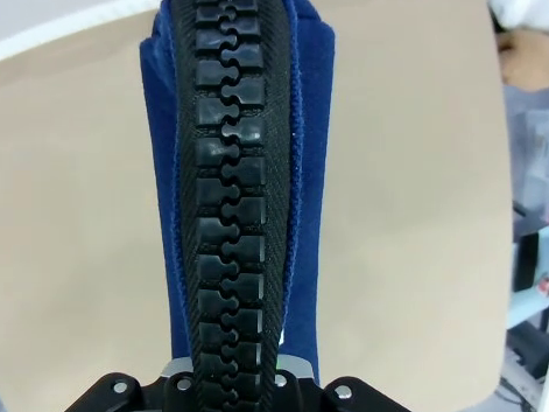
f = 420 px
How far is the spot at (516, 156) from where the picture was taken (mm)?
Roughly 1385 millimetres.

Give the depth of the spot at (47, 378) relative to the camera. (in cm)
The camera is 37.9 centimetres from the spot at (47, 378).

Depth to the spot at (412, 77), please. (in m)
Approximately 0.361 metres.

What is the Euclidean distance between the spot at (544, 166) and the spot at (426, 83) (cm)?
Roughly 131.9 centimetres in a straight line.

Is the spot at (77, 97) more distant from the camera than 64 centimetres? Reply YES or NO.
NO

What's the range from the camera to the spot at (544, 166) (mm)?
The depth is 1355 millimetres.

